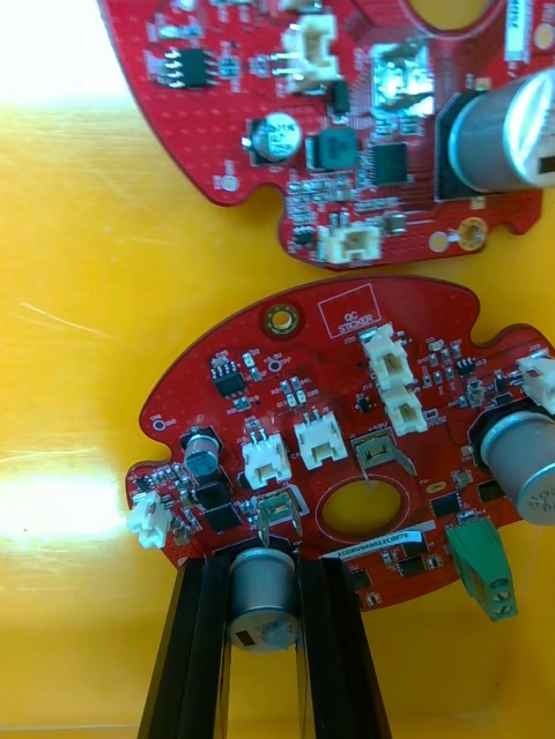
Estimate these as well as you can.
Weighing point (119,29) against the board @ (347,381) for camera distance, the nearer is point (119,29).
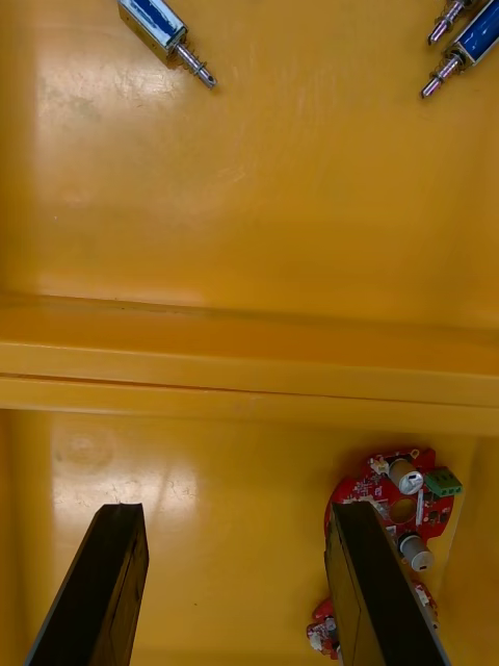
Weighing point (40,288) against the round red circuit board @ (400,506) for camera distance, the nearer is point (40,288).
